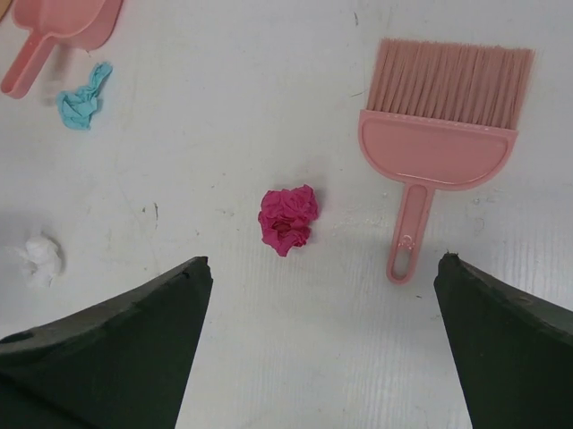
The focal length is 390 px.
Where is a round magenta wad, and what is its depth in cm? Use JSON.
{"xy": [287, 218], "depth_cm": 31.9}
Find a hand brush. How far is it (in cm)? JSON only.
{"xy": [439, 143], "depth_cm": 29.8}
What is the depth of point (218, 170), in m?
0.370
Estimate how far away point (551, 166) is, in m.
0.276
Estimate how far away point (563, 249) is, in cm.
27.0
